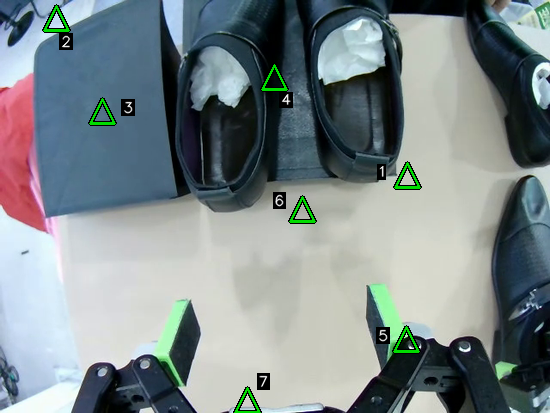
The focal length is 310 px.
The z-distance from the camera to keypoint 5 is 10.0 cm.
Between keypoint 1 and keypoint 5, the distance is 29.1 cm.
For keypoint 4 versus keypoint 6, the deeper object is keypoint 6.
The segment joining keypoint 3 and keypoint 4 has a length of 21.2 cm.
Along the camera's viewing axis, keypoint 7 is 35.2 cm out.
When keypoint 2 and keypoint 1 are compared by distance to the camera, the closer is keypoint 1.
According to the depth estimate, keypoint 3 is 31.1 cm from the camera.
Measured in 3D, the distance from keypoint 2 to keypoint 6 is 264.4 cm.
